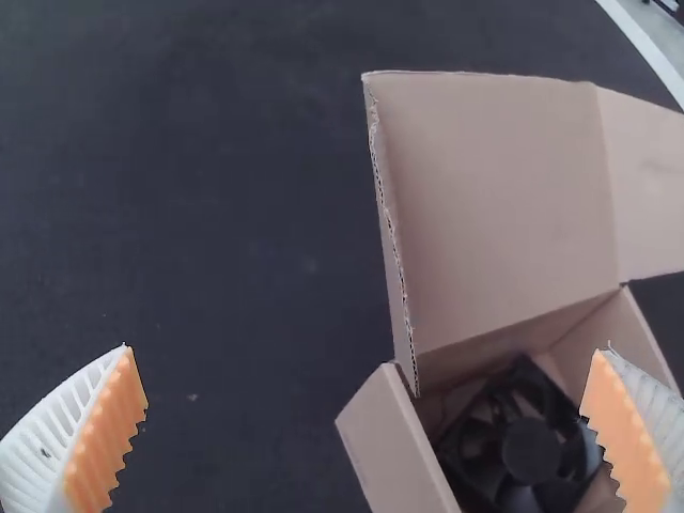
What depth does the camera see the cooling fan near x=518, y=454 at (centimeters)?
roughly 32.0 centimeters
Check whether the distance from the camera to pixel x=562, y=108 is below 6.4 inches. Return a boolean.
false
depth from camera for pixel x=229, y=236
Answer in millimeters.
roughly 372 millimeters
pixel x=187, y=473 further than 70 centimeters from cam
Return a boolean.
false
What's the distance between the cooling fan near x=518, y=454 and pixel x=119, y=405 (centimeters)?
roughly 26.5 centimeters
